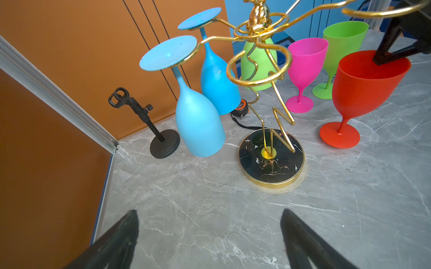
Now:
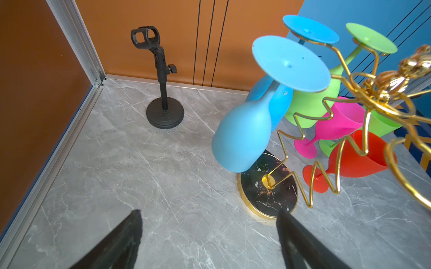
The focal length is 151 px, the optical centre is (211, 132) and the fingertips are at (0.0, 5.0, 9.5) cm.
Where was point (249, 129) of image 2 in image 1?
[187, 114]
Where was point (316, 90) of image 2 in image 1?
[184, 56]
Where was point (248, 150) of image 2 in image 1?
[202, 131]
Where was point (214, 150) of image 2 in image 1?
[188, 146]
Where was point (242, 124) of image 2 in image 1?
[182, 114]
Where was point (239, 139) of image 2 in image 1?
[188, 125]
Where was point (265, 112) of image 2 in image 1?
[189, 94]
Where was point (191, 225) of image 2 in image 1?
[211, 224]
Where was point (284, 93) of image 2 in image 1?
[218, 72]
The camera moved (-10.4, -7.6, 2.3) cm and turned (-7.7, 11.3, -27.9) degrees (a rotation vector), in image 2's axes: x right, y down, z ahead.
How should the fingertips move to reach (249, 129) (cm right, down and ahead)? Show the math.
Match in image 1: (187, 114)
Lens distortion: small
Corrected for the turn = (187, 114) rotated by (7.7, -11.3, 27.9) degrees = (172, 75)
Parallax in x = 172 - 249 = -77 px
Pixels from centre = 172 - 211 = -39 px
Depth = (focal length * move right - pixels from centre * move ahead) / parallax = (151 * (-10.4) - (-39) * 2.3) / (-77) = (-1570.4 - (-89.7)) / (-77) = -1480.7 / (-77) = 19.2 cm
Right of the camera = (x - centre x) * depth / focal length = (249 - 211) * 19.2 / 151 = 4.8 cm
Down from the camera = (y - centre y) * depth / focal length = (129 - 132) * 19.2 / 151 = -0.4 cm
Offset = (right, down, depth) - fingertips = (4.8, -0.4, 19.2) - (0.0, 5.0, 9.5) = (4.8, -5.4, 9.7) cm
Would closing now pinch that exact spot? no
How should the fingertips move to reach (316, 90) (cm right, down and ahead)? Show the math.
Match in image 1: (184, 56)
Lens distortion: small
Corrected for the turn = (184, 56) rotated by (7.7, -11.3, 27.9) degrees = (199, 14)
Parallax in x = 199 - 316 = -117 px
Pixels from centre = 199 - 211 = -12 px
Depth = (focal length * move right - pixels from centre * move ahead) / parallax = (151 * (-10.4) - (-12) * 2.3) / (-117) = (-1570.4 - (-27.6)) / (-117) = -1542.8 / (-117) = 13.2 cm
Right of the camera ~ 9.3 cm
Down from the camera ~ -3.4 cm
Offset = (right, down, depth) - fingertips = (9.3, -3.4, 13.2) - (0.0, 5.0, 9.5) = (9.3, -8.4, 3.7) cm
Would closing now pinch that exact spot? no
